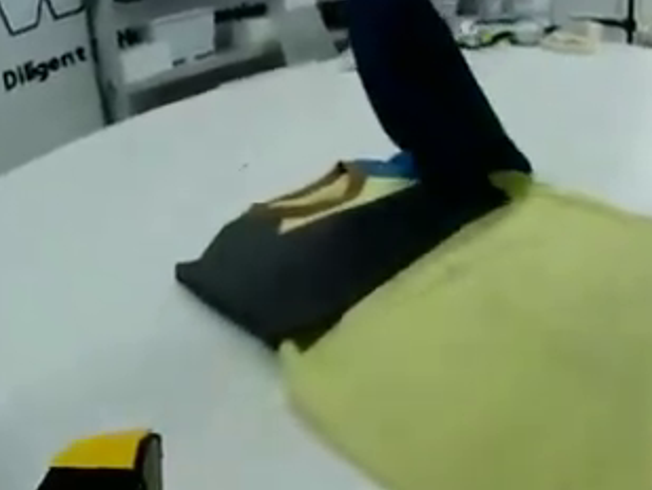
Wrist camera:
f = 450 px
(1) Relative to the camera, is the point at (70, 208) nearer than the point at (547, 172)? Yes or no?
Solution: No
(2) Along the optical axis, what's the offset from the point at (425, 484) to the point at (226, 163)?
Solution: Looks like 42.0 centimetres.
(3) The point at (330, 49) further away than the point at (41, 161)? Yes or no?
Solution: Yes
